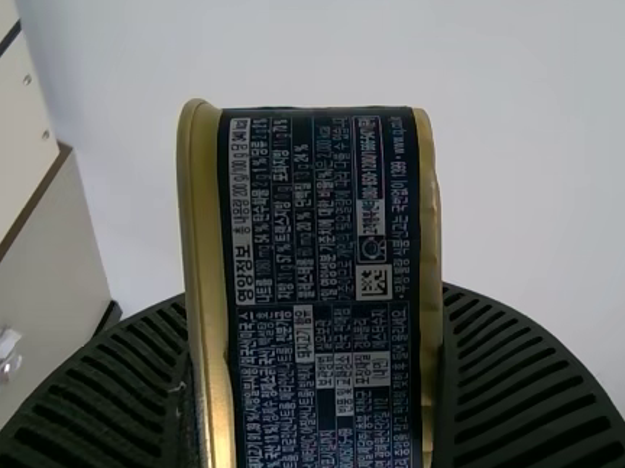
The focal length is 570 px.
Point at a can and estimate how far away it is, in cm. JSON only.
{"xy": [308, 205], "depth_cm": 10.1}
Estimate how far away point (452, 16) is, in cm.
58.6
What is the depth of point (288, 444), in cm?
10.8
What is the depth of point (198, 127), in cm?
9.8
